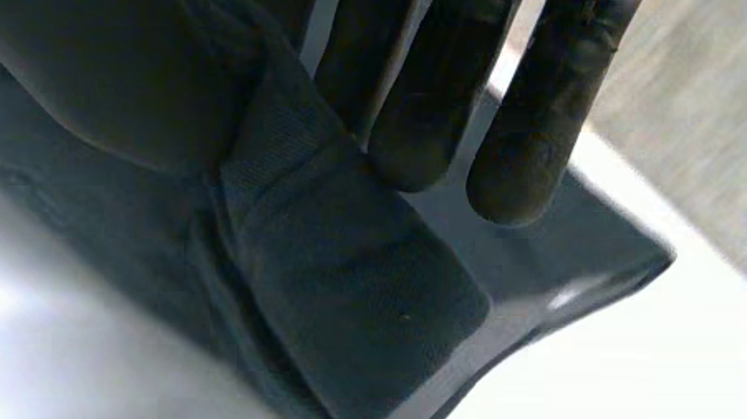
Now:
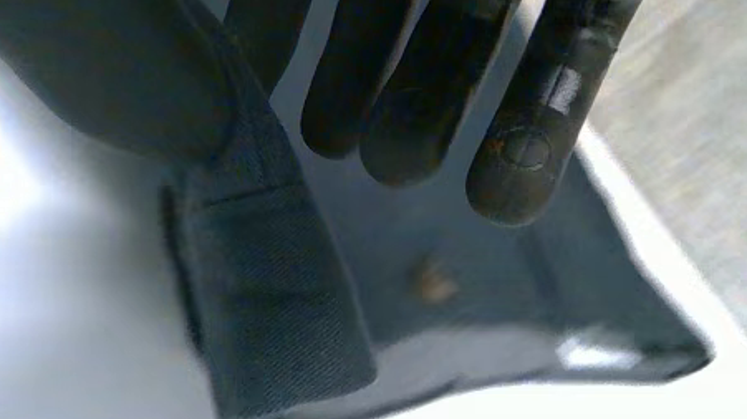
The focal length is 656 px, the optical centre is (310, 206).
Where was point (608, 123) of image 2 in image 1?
[625, 134]
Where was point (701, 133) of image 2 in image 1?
[724, 132]
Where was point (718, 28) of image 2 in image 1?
[723, 24]
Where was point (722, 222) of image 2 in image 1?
out of view
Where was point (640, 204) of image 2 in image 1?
[671, 213]
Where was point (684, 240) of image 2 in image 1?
[725, 246]
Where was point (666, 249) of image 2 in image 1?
[707, 257]
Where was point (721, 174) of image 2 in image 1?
out of view
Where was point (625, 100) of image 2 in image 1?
[638, 108]
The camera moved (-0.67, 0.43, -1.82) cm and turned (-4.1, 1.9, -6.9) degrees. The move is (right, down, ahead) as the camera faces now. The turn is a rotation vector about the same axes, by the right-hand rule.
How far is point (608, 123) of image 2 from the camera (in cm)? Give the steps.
In image 1: (625, 134)
Lens distortion: small
Corrected for the turn = (625, 134) rotated by (4.1, -1.9, 6.9) degrees = (610, 125)
Shift in x = 610 − 608 = 2 px, too small to triangulate
Depth by eye ≈ 62.9 cm
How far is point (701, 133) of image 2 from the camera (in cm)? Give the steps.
In image 1: (724, 132)
Lens distortion: small
Corrected for the turn = (724, 132) rotated by (4.1, -1.9, 6.9) degrees = (706, 135)
Shift in x = 706 − 701 = 5 px, too small to triangulate
Depth by eye ≈ 57.7 cm
